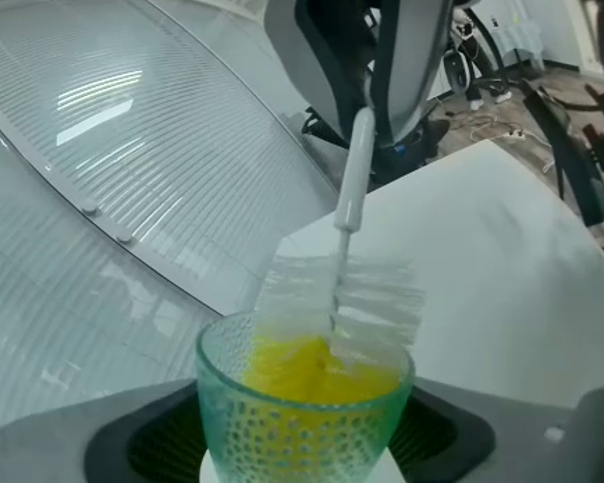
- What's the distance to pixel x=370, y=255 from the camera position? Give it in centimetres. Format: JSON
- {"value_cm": 37.2}
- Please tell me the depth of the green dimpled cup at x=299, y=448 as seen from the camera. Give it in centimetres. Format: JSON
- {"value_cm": 3.7}
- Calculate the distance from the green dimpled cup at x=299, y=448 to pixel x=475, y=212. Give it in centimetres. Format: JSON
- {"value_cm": 38.3}
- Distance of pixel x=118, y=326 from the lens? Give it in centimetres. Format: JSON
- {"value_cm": 29.9}
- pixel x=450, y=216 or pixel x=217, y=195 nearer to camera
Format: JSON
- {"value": "pixel x=450, y=216"}
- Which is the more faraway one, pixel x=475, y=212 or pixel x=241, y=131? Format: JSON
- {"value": "pixel x=241, y=131"}
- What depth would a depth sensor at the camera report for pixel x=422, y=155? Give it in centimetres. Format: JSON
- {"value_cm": 126.7}
